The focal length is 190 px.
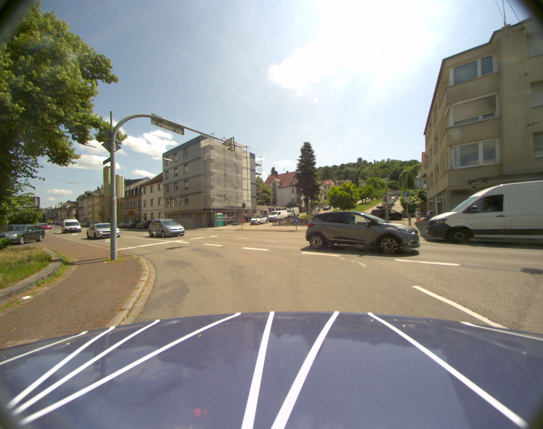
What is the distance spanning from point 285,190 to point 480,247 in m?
52.9

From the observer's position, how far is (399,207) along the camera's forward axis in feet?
157

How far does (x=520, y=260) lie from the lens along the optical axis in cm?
570

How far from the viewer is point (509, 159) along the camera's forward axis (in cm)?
1162

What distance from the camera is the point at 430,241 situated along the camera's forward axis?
10102mm

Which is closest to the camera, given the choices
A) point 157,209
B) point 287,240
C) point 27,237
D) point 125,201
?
point 287,240

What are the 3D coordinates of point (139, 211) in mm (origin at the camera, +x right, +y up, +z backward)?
(-32798, 1258, -47103)

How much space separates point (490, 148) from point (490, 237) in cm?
1103

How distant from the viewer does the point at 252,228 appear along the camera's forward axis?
24.0 m

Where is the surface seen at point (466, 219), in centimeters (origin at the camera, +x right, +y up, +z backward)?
(854, -12, -838)

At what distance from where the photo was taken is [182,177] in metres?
33.6

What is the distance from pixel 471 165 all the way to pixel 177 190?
129 ft

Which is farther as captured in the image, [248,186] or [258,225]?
[248,186]

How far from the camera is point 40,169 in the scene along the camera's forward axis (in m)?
9.02

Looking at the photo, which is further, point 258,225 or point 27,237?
point 258,225

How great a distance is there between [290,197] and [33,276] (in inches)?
2195

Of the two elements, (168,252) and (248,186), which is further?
(248,186)

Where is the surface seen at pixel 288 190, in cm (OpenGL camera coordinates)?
(505, 800, -5902)

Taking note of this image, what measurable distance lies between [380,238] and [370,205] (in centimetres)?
5857

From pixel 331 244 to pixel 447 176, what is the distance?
1323 cm

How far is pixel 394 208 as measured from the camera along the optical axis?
46.1 m

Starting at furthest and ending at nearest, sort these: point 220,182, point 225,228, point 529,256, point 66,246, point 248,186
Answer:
point 248,186
point 220,182
point 225,228
point 66,246
point 529,256

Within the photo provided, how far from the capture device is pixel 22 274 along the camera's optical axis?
4.75 meters
